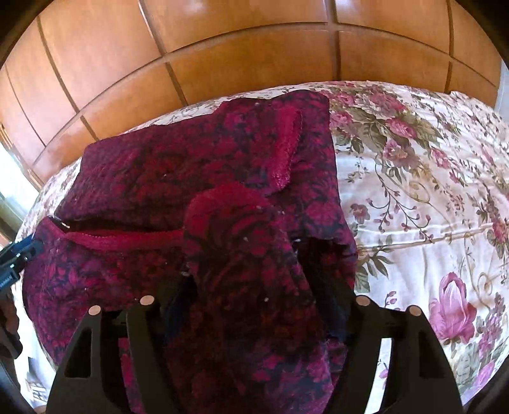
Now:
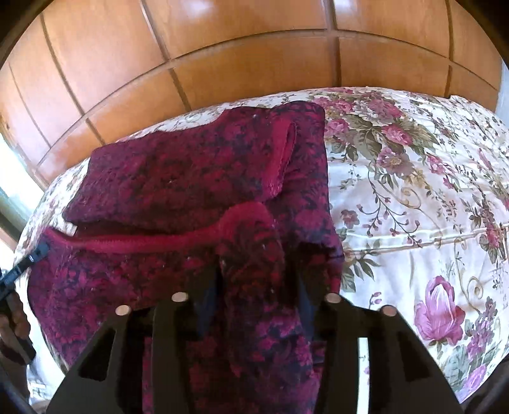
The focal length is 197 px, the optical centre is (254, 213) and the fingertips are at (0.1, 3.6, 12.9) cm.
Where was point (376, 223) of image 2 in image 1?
[387, 218]
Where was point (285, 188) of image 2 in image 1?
[293, 179]
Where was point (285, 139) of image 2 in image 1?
[291, 127]
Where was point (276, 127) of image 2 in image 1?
[281, 114]
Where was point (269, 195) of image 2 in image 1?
[276, 186]
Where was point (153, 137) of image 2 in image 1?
[149, 129]
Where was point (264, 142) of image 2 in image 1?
[268, 131]
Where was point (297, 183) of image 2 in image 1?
[304, 174]
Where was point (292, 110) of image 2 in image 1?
[296, 99]
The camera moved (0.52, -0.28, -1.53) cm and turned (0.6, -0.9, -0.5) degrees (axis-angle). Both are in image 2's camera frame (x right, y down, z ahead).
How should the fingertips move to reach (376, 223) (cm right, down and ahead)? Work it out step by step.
Same point in image 1: (387, 218)
Lens distortion: too large to triangulate
Estimated depth ~ 15.3 cm
Right of the camera ~ 11.1 cm
Down from the camera ~ 0.9 cm
From the fingertips = (right, down, depth) - fingertips = (11.1, 0.9, 15.3) - (0.1, 3.6, 12.9) = (11.0, -2.7, 2.4) cm
Between the fingers? no
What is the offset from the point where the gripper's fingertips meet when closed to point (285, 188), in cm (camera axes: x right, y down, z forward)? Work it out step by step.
Same point in image 1: (293, 179)
Lens distortion: small
Without the rotation = (293, 179) rotated by (-0.6, 0.9, 0.5) degrees = (296, 181)
Parallax in x = 296 - 285 = 11 px
Pixels from centre = 296 - 254 = 42 px
Depth = (focal length * move right - pixels from centre * move ahead) / parallax = (197 * 0.52 - 42 * (-1.53)) / 11 = (102.44 - (-64.26)) / 11 = 166.7 / 11 = 15.2 cm
Right of the camera = (x - centre x) * depth / focal length = (285 - 254) * 15.2 / 197 = 2.4 cm
Down from the camera = (y - centre y) * depth / focal length = (188 - 213) * 15.2 / 197 = -1.9 cm
From the fingertips = (right, down, depth) - fingertips = (2.4, -1.9, 15.2) - (0.1, 3.6, 12.9) = (2.3, -5.5, 2.3) cm
Between the fingers? no
